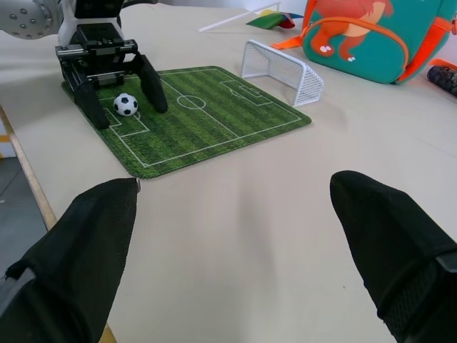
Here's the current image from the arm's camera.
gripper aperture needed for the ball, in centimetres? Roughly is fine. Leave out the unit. 2
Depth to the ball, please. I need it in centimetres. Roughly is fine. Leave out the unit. 27
